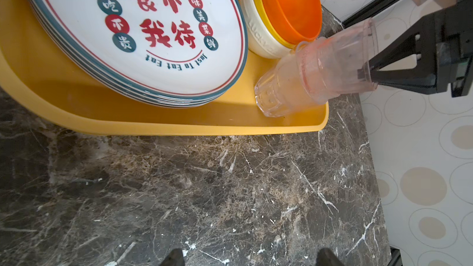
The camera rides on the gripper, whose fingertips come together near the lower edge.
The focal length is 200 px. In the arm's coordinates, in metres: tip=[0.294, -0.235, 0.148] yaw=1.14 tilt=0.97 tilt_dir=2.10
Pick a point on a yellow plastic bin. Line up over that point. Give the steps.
Yellow plastic bin: pixel (28, 65)
Going straight down, the gripper lands at: (158, 234)
Offset right in the image ≈ -0.112 m
Offset up in the image ≈ 0.122 m
Image right, in the arm's axes = (cos(yaw), sin(yaw)) = (cos(1.14), sin(1.14)) = (0.418, 0.909)
Image up, in the arm's axes = (-sin(yaw), cos(yaw)) = (-0.909, 0.418)
Move = offset right * image right + offset up * image up = -0.112 * (0.418, 0.909) + 0.122 * (-0.909, 0.418) = (-0.158, -0.051) m
New position = tip + move = (0.294, -0.235) + (-0.158, -0.051) = (0.136, -0.286) m
Distance to move = sqrt((-0.158)^2 + (-0.051)^2) = 0.166 m
Lined up before moving (within 0.02 m)? 0.166 >= 0.02, so no
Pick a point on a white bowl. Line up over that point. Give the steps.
White bowl: pixel (265, 45)
Going straight down, the gripper lands at: (158, 234)
Offset right in the image ≈ 0.102 m
Offset up in the image ≈ 0.232 m
Image right, in the arm's axes = (cos(yaw), sin(yaw)) = (cos(1.14), sin(1.14)) = (0.418, 0.909)
Image up, in the arm's axes = (-sin(yaw), cos(yaw)) = (-0.909, 0.418)
Move = offset right * image right + offset up * image up = 0.102 * (0.418, 0.909) + 0.232 * (-0.909, 0.418) = (-0.168, 0.190) m
New position = tip + move = (0.294, -0.235) + (-0.168, 0.190) = (0.126, -0.045) m
Distance to move = sqrt((-0.168)^2 + 0.190^2) = 0.254 m
Lined up before moving (within 0.02 m)? 0.254 >= 0.02, so no
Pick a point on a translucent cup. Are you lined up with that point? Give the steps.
Translucent cup: pixel (324, 70)
Going straight down, the gripper lands at: (158, 234)
Offset right in the image ≈ 0.135 m
Offset up in the image ≈ 0.175 m
Image right, in the arm's axes = (cos(yaw), sin(yaw)) = (cos(1.14), sin(1.14)) = (0.418, 0.909)
Image up, in the arm's axes = (-sin(yaw), cos(yaw)) = (-0.909, 0.418)
Move = offset right * image right + offset up * image up = 0.135 * (0.418, 0.909) + 0.175 * (-0.909, 0.418) = (-0.103, 0.196) m
New position = tip + move = (0.294, -0.235) + (-0.103, 0.196) = (0.191, -0.039) m
Distance to move = sqrt((-0.103)^2 + 0.196^2) = 0.221 m
Lined up (within 0.02 m)? 0.221 >= 0.02, so no
